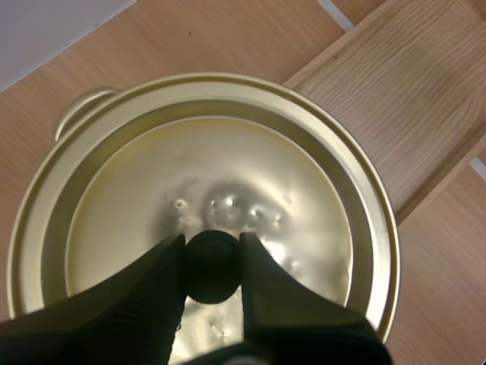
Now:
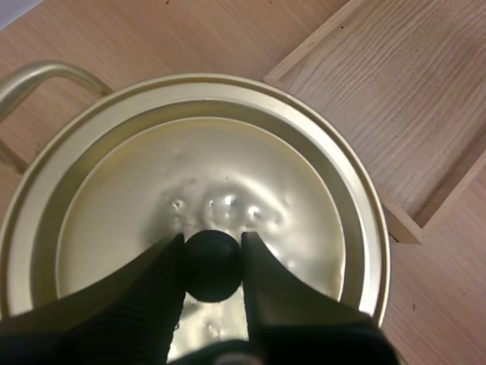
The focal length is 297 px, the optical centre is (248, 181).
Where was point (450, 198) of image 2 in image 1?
[420, 206]
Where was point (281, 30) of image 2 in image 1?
[283, 58]
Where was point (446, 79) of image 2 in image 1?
[425, 104]
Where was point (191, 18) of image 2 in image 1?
[209, 46]
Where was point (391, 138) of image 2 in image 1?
[373, 153]
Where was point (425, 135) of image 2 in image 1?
[403, 152]
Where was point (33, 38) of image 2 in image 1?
[84, 60]
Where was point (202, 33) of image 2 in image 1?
[217, 59]
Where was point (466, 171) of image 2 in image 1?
[436, 185]
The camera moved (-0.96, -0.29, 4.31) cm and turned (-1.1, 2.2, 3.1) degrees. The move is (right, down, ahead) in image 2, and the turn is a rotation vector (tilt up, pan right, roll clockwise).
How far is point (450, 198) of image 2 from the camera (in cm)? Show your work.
Match in image 1: (420, 206)
Lens distortion: small
With the camera's turn undone = (420, 206) rotated by (1.1, -2.2, -3.1) degrees = (406, 191)
Shift in x = 406 - 450 = -44 px
Pixels from centre = 406 - 248 = 158 px
Depth = (focal length * move right - pixels from centre * move ahead) / shift = (297 * (-0.96) - 158 * 4.31) / (-44) = (-285.12 - 680.98) / (-44) = -966.1 / (-44) = 22.0 cm
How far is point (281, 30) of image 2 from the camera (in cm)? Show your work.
Match in image 1: (283, 58)
Lens distortion: small
With the camera's turn undone = (283, 58) rotated by (1.1, -2.2, -3.1) degrees = (265, 50)
Shift in y = 50 - 30 = 20 px
Pixels from centre = 50 - 181 = -131 px
Depth = (focal length * move down - pixels from centre * move ahead) / shift = (297 * (-0.29) - (-131) * 4.31) / 20 = (-86.13 - (-564.61)) / 20 = 478.48 / 20 = 23.9 cm
